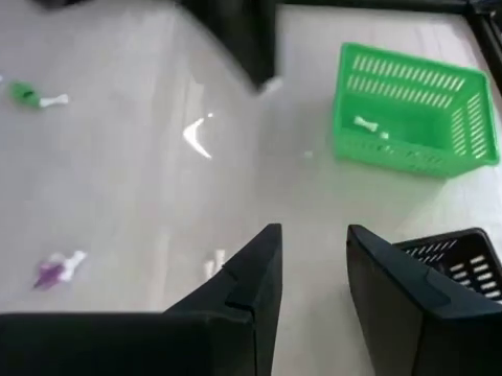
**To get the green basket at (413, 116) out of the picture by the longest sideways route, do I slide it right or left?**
Left

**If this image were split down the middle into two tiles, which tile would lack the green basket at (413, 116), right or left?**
Left

